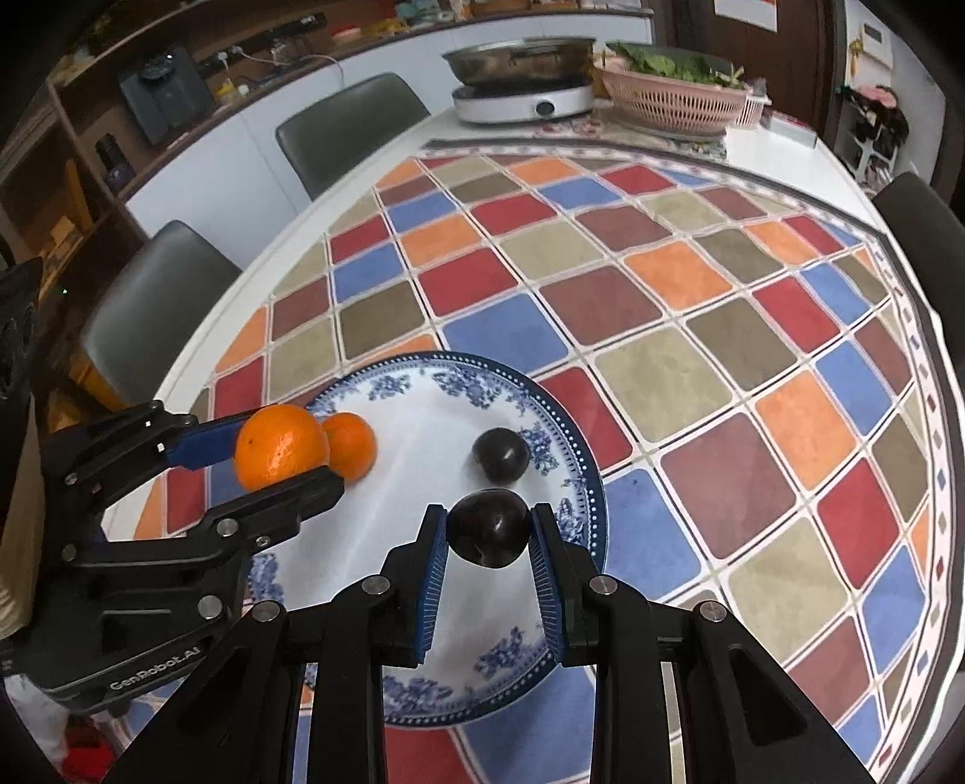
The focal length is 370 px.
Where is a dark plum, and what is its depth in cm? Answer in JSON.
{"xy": [487, 529], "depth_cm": 10.7}
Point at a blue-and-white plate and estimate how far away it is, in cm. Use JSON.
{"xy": [427, 404], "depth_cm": 22.6}
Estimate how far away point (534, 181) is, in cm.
35.4
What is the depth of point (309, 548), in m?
0.198
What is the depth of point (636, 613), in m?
0.066
